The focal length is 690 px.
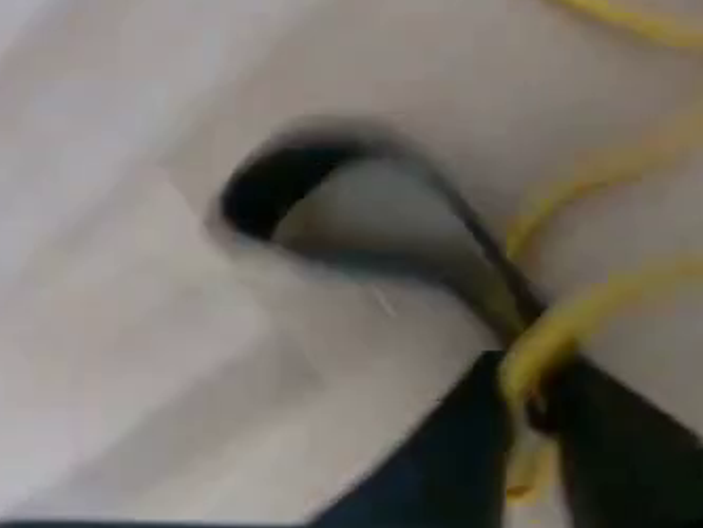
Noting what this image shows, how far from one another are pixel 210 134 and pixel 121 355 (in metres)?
0.041

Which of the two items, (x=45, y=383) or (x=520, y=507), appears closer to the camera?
(x=520, y=507)

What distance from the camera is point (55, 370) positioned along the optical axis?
128 mm

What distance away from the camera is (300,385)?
115 mm

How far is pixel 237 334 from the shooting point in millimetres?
117

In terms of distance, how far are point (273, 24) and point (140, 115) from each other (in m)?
0.027

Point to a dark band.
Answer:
[366, 224]

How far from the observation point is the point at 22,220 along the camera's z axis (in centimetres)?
12.6

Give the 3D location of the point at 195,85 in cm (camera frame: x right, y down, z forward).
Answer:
(-2.5, -2.9, 11.5)

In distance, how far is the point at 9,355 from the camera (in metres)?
0.130

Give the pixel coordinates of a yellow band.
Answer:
(691, 129)

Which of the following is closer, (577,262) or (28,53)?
(577,262)

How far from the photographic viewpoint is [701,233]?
9.4 cm

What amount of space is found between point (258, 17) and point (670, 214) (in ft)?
0.231

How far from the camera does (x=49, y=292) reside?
126 millimetres

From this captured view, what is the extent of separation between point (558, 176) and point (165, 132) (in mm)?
64

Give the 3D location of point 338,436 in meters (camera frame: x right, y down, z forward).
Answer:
(-0.002, 0.028, 0.114)

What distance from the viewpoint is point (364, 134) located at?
107 mm

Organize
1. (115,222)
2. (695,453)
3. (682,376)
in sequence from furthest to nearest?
(115,222) > (682,376) > (695,453)
